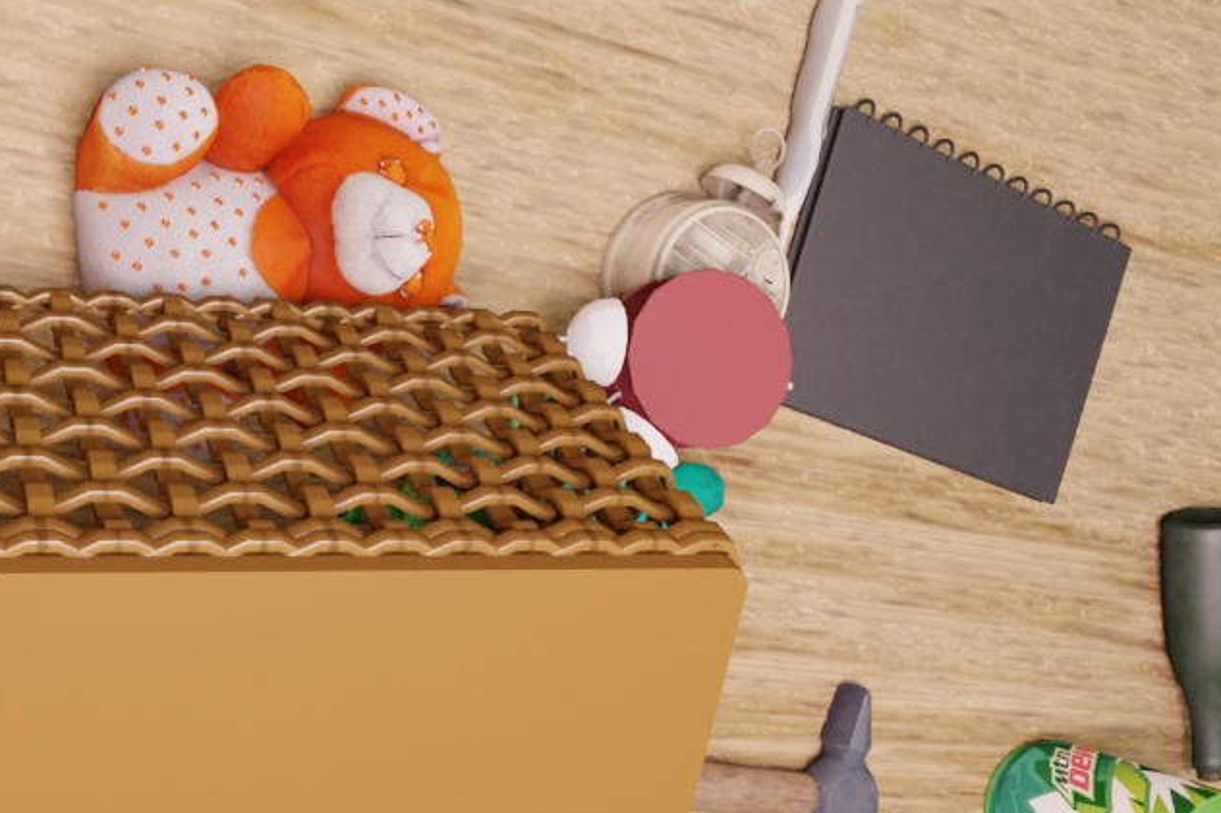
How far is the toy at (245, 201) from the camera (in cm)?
75.8
